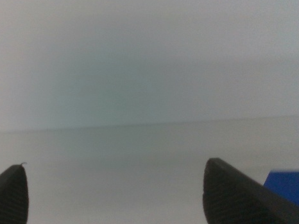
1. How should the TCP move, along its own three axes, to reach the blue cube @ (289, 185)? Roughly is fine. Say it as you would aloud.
Two hundred twenty-eight millimetres to the right, one hundred fifty-six millimetres down, two hundred four millimetres forward.
